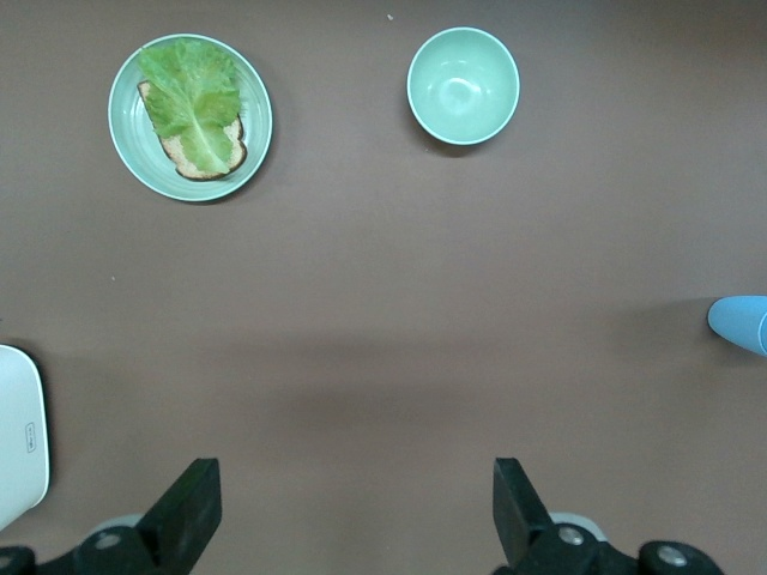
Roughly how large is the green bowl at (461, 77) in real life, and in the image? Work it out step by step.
Real size ≈ 13.3 cm
Edge pixels: (463, 28), (463, 144)
Size in the image = 144 - 28 = 116 px
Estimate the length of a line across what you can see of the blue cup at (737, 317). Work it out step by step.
Real size ≈ 6.5 cm
Edge pixels: (737, 296), (737, 344)
Size in the image = 344 - 296 = 48 px
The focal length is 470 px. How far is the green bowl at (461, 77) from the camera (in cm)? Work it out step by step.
Depth = focal length · real size / size in the image = 470 · 13.3 / 116 = 53.9 cm
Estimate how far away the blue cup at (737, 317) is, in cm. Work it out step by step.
Depth = focal length · real size / size in the image = 470 · 6.5 / 48 = 63.6 cm
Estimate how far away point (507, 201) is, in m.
0.62
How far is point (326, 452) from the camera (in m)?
0.66
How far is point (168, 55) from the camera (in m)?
0.55
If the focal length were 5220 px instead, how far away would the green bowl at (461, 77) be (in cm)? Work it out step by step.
Depth = focal length · real size / size in the image = 5220 · 13.3 / 116 = 598.5 cm
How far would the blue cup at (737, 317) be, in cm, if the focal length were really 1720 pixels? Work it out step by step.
Depth = focal length · real size / size in the image = 1720 · 6.5 / 48 = 232.9 cm
